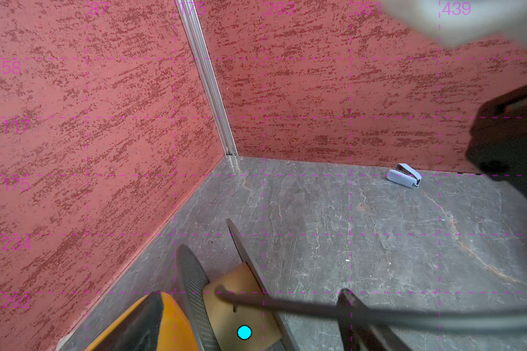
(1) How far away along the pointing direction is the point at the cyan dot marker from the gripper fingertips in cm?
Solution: 6.7 cm
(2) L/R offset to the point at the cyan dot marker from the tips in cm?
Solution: left by 0.4 cm
